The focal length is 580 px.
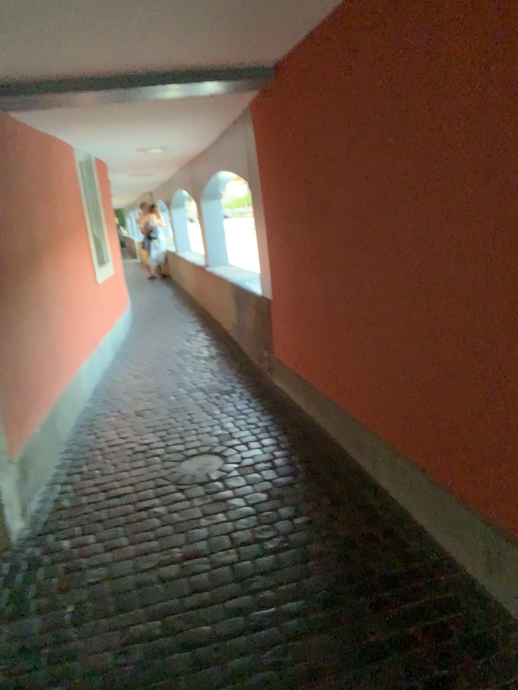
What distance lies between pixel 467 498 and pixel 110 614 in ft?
4.28

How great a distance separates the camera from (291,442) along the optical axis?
3244 millimetres

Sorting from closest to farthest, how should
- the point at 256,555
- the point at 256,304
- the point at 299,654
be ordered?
the point at 299,654 < the point at 256,555 < the point at 256,304

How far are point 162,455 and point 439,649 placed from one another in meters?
1.89

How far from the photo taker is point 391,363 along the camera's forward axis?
2.41 metres

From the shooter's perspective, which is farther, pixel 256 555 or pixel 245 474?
pixel 245 474

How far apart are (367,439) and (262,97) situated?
216 centimetres

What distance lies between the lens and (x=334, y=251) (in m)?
2.82

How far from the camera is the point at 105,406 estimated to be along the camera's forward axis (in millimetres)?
4125

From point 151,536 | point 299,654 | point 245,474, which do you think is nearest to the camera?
point 299,654

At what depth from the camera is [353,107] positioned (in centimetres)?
237

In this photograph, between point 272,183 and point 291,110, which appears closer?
point 291,110

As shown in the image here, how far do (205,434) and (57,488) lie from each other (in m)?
0.90

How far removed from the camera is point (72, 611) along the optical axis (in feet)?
6.74

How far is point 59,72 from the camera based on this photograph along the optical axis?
281cm

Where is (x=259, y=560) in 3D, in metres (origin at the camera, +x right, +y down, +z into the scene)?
(0.00, 0.86, 2.22)

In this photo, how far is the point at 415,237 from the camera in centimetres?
207

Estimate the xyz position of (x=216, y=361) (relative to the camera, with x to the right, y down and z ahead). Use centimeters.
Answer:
(-36, 21, 498)

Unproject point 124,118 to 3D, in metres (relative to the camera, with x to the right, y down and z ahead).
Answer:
(-0.92, -1.51, 3.98)

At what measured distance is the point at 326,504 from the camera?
101 inches

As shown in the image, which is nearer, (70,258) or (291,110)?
(291,110)

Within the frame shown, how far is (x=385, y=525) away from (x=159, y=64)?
2.39 m

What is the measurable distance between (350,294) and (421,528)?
1.07 metres
